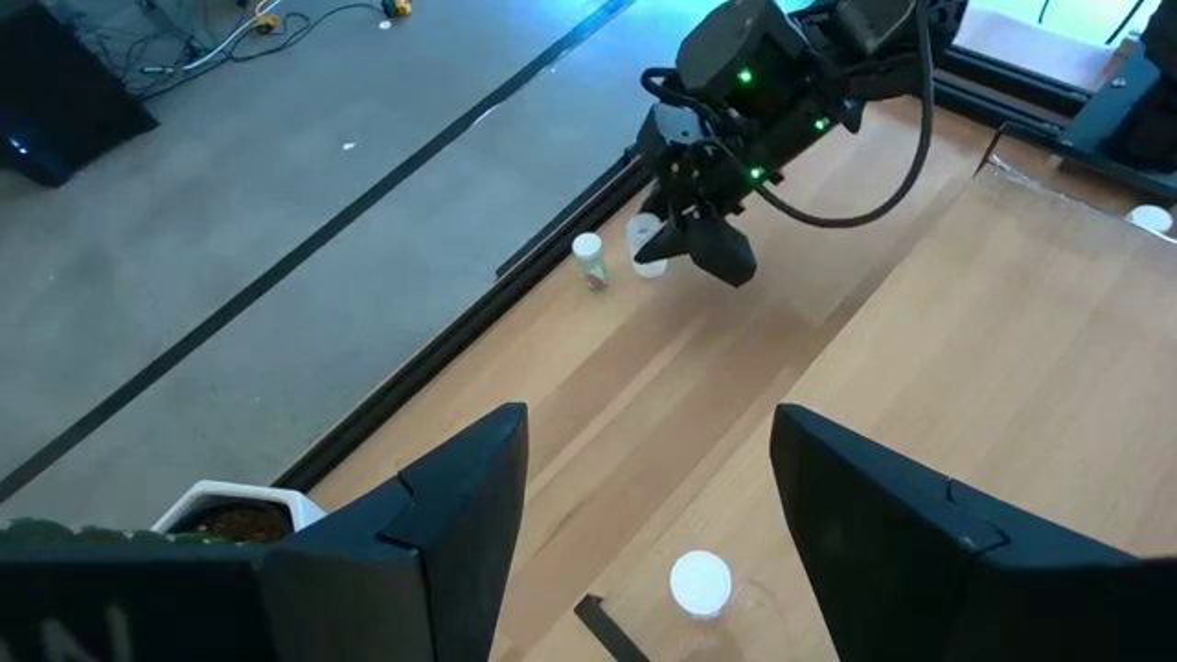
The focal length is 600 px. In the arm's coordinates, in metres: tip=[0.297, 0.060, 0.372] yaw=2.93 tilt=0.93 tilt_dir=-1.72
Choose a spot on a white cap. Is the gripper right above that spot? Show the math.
White cap: pixel (701, 576)
Spot straight below the gripper: (658, 621)
Gap right in the image ≈ 0.019 m
Gap up in the image ≈ 0.009 m
Image right, in the arm's axes = (cos(yaw), sin(yaw)) = (cos(2.93), sin(2.93)) = (-0.978, 0.210)
Image up, in the arm's axes = (-sin(yaw), cos(yaw)) = (-0.210, -0.978)
Move = gap right × image right + gap up × image up = 0.019 × (-0.978, 0.210) + 0.009 × (-0.210, -0.978) = (-0.020, -0.005) m
New position = tip + move = (0.297, 0.060) + (-0.020, -0.005) = (0.277, 0.055) m
Length of the move = √((-0.020)² + (-0.005)²) = 0.021 m
Lined up (within 0.02 m)? 0.021 ≥ 0.02, so no
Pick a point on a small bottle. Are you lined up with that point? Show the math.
Small bottle: pixel (585, 245)
Spot straight below the gripper: (658, 621)
Gap right in the image ≈ -0.047 m
Gap up in the image ≈ 0.324 m
Image right, in the arm's axes = (cos(yaw), sin(yaw)) = (cos(2.93), sin(2.93)) = (-0.978, 0.210)
Image up, in the arm's axes = (-sin(yaw), cos(yaw)) = (-0.210, -0.978)
Move = gap right × image right + gap up × image up = -0.047 × (-0.978, 0.210) + 0.324 × (-0.210, -0.978) = (-0.022, -0.327) m
New position = tip + move = (0.297, 0.060) + (-0.022, -0.327) = (0.275, -0.267) m
Length of the move = √((-0.022)² + (-0.327)²) = 0.328 m
Lined up (within 0.02 m)? 0.328 ≥ 0.02, so no
